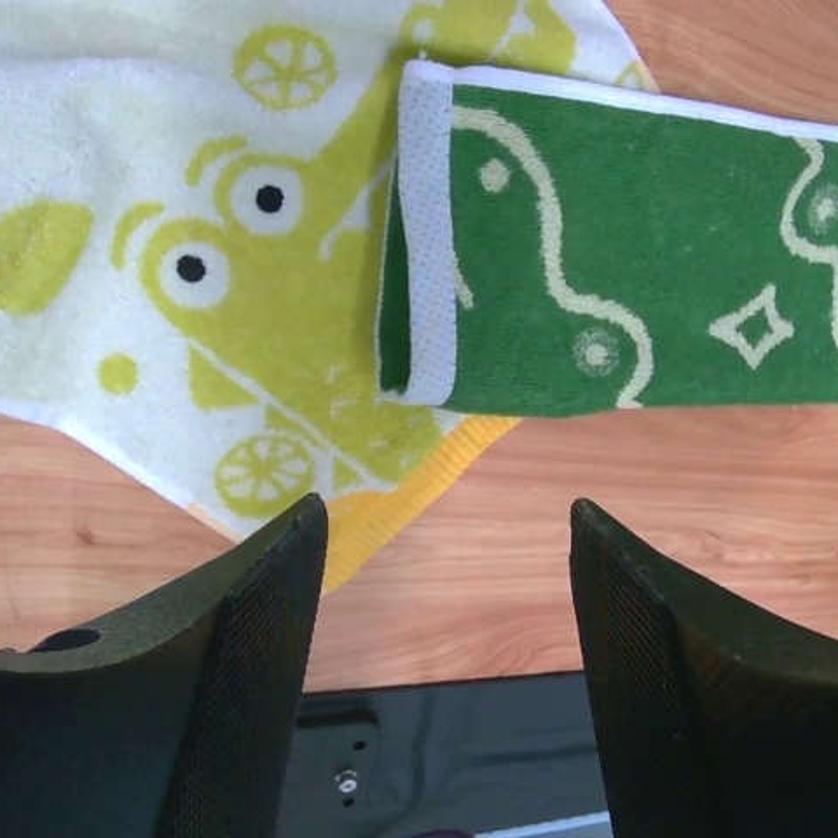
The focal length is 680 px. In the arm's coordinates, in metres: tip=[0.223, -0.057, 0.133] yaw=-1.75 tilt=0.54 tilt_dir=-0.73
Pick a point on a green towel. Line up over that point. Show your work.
Green towel: pixel (601, 248)
Where the gripper would land: (350, 353)
Offset right in the image ≈ 0.096 m
Offset up in the image ≈ 0.037 m
Image right, in the arm's axes = (cos(yaw), sin(yaw)) = (cos(-1.75), sin(-1.75)) = (-0.178, -0.984)
Image up, in the arm's axes = (-sin(yaw), cos(yaw)) = (0.984, -0.178)
Move = offset right · image right + offset up · image up = 0.096 · (-0.178, -0.984) + 0.037 · (0.984, -0.178) = (0.019, -0.101) m
Target = tip + move = (0.223, -0.057) + (0.019, -0.101) = (0.242, -0.158) m
Distance to move = √(0.019² + (-0.101)²) = 0.103 m
Lined up before the move (within 0.02 m)? 0.103 ≥ 0.02, so no
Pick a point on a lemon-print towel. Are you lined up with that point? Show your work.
Lemon-print towel: pixel (135, 191)
Where the gripper would land: (350, 353)
Offset right in the image ≈ -0.066 m
Offset up in the image ≈ 0.059 m
Image right, in the arm's axes = (cos(yaw), sin(yaw)) = (cos(-1.75), sin(-1.75)) = (-0.178, -0.984)
Image up, in the arm's axes = (-sin(yaw), cos(yaw)) = (0.984, -0.178)
Move = offset right · image right + offset up · image up = -0.066 · (-0.178, -0.984) + 0.059 · (0.984, -0.178) = (0.070, 0.054) m
Target = tip + move = (0.223, -0.057) + (0.070, 0.054) = (0.293, -0.003) m
Distance to move = √(0.070² + 0.054²) = 0.088 m
Lined up (within 0.02 m)? 0.088 ≥ 0.02, so no
